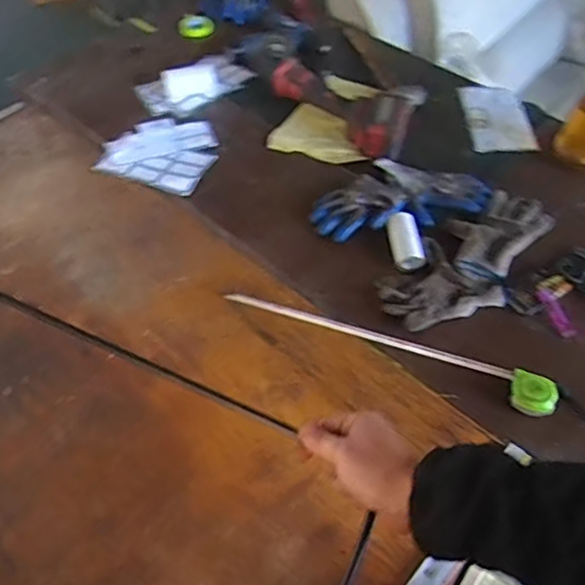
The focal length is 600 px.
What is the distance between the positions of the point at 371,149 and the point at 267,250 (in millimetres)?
306

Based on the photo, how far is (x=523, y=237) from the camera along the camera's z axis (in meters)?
0.994

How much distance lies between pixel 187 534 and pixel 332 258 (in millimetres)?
473

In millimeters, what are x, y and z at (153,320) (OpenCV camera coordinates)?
(-215, 43, 937)

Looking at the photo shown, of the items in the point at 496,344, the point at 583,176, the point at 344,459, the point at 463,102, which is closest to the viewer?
the point at 344,459

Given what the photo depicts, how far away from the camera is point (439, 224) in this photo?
1.031 metres

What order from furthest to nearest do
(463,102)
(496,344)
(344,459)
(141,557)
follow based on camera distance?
(463,102) → (496,344) → (141,557) → (344,459)

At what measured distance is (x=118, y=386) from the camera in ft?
2.904

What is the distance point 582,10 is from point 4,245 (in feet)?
5.775

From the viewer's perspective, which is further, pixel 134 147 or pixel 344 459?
pixel 134 147

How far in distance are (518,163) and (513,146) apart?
5.4cm

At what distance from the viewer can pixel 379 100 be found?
3.803 ft

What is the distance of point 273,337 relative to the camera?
0.925m

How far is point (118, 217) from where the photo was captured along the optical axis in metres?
1.068

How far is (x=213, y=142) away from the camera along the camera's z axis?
117.6cm

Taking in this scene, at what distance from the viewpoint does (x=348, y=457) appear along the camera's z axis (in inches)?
21.87

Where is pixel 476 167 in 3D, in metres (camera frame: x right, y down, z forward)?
(0.357, -0.243, 1.177)

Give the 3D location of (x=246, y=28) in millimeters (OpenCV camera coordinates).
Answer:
(-109, -625, 1433)

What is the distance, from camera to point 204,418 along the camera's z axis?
2.782ft

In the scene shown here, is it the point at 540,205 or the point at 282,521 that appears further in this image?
the point at 540,205

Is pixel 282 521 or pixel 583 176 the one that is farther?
pixel 583 176

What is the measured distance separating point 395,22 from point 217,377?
102.0 cm

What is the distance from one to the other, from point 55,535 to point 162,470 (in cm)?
15.0
